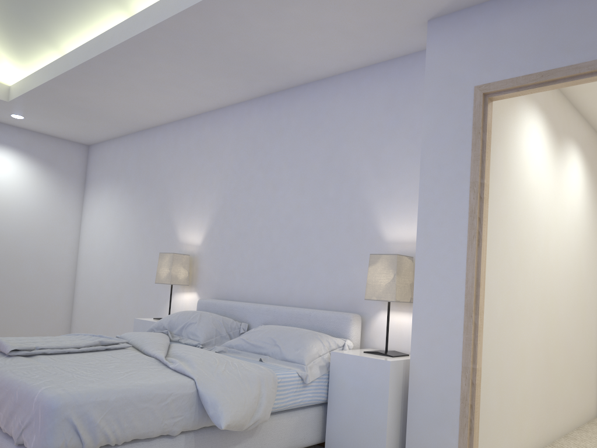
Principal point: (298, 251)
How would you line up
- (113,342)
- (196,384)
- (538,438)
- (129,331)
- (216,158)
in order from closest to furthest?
(196,384) → (113,342) → (538,438) → (216,158) → (129,331)

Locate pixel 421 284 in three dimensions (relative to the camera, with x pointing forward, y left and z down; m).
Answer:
(2.77, -0.66, 0.18)

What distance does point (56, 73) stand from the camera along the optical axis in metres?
4.12

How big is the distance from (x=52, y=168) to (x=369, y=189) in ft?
13.7

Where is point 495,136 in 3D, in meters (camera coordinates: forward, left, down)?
(2.83, -1.08, -0.63)

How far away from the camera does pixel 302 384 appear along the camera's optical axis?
9.27 feet

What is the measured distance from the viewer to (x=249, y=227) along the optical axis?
4184 mm

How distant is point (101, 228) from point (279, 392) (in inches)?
155

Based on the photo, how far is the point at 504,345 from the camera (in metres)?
2.94

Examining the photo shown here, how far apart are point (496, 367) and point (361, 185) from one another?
1.42 m

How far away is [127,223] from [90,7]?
2326 millimetres

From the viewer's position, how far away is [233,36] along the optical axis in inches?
128

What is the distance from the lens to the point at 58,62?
4121 mm

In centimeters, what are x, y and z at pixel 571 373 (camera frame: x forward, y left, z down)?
(396, -209, 93)

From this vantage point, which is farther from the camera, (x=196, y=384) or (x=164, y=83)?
(x=164, y=83)

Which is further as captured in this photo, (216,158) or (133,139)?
(133,139)

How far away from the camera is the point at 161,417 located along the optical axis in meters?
2.15

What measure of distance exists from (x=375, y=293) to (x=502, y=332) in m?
0.74

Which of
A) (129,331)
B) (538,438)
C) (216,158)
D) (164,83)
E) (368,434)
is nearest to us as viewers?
(368,434)

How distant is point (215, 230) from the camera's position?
176 inches

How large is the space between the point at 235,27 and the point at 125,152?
2954 millimetres

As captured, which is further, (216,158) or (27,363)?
(216,158)

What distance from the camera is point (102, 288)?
568cm
